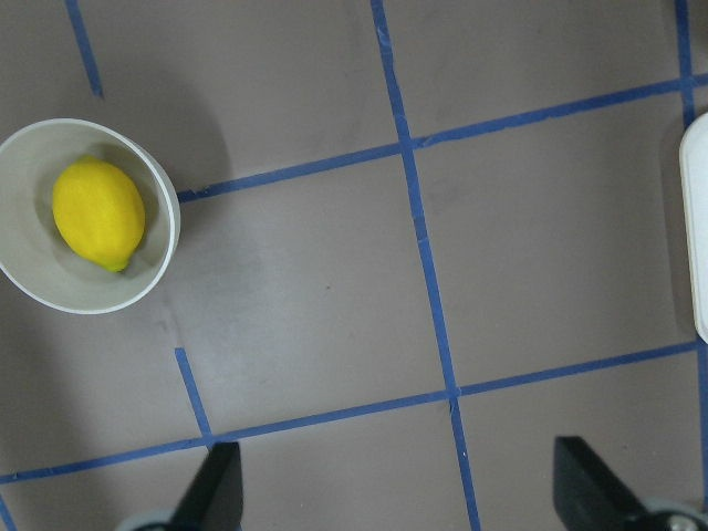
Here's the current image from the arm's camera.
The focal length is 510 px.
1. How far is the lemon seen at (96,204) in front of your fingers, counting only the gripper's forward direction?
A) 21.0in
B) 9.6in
B)
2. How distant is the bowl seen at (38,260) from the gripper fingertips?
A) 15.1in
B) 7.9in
A)
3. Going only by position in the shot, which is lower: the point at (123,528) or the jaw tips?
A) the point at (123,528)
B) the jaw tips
A)
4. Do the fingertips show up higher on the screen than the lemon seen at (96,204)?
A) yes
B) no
B)
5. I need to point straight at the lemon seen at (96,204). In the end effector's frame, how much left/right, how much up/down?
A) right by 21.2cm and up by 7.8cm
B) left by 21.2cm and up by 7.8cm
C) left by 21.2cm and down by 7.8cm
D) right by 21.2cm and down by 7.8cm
B)
